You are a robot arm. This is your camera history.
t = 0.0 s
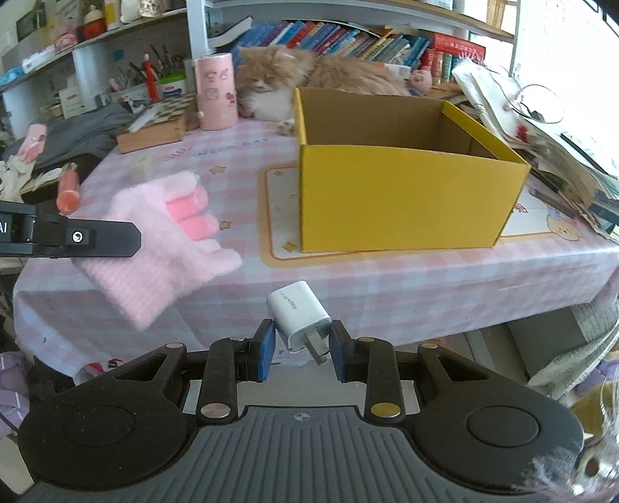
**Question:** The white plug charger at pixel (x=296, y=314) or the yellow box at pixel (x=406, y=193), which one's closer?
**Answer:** The white plug charger

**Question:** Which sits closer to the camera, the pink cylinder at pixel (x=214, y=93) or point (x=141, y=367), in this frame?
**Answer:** Point (x=141, y=367)

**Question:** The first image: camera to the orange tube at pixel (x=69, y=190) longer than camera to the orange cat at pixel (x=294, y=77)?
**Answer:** No

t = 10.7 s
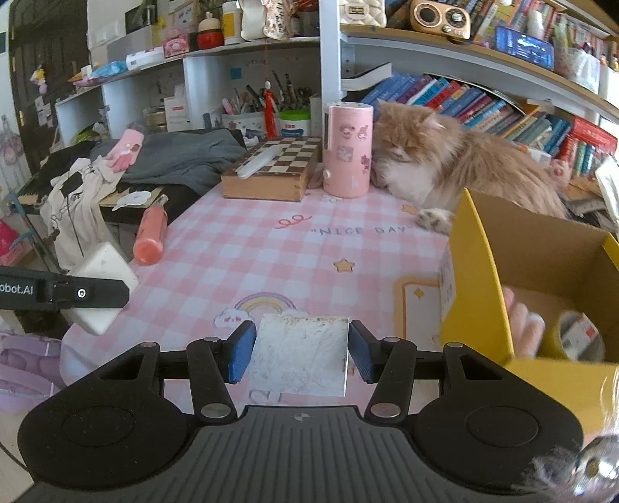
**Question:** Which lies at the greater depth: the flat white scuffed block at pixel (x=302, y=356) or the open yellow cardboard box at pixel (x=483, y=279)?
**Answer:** The open yellow cardboard box

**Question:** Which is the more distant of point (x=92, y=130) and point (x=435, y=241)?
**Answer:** Point (x=92, y=130)

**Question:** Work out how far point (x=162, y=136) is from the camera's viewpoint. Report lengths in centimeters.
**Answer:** 65.2 cm

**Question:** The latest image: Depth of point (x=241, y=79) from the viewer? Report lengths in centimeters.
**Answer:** 83.5 cm

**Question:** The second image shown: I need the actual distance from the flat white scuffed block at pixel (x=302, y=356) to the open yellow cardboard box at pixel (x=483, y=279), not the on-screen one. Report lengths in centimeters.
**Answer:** 14.3 cm

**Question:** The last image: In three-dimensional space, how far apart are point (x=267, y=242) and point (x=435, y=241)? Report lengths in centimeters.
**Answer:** 24.4 cm

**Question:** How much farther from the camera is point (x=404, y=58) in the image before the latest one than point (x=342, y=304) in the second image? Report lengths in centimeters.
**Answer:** 36.6 cm

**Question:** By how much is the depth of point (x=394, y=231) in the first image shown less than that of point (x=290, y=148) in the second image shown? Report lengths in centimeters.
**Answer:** 32.1 cm

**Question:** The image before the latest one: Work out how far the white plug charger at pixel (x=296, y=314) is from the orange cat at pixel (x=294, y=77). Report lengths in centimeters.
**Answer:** 56.8 cm

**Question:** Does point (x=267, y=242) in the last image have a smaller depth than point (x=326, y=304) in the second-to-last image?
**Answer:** No

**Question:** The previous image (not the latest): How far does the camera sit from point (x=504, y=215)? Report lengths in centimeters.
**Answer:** 26.4 cm

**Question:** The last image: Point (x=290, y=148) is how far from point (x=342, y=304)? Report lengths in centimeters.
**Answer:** 41.6 cm

